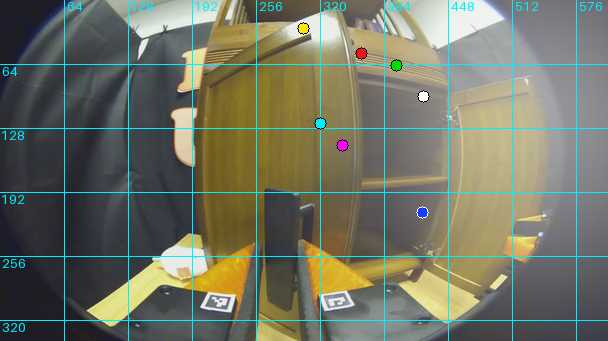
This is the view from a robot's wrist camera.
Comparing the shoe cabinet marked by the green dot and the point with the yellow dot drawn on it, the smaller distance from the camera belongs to the point with the yellow dot drawn on it.
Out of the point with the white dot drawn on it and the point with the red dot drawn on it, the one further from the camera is the point with the white dot drawn on it.
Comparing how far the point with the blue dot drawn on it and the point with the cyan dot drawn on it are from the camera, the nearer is the point with the cyan dot drawn on it.
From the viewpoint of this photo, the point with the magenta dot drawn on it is 14.0 cm away.
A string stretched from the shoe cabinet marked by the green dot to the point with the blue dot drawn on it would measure 44.4 cm.
